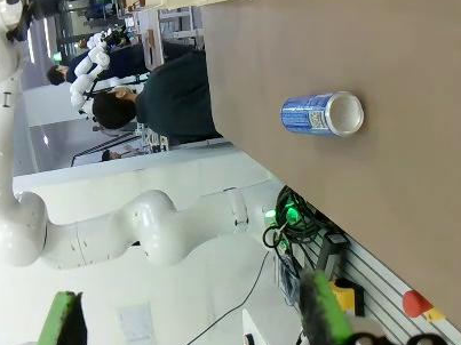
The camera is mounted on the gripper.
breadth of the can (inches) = 1.9
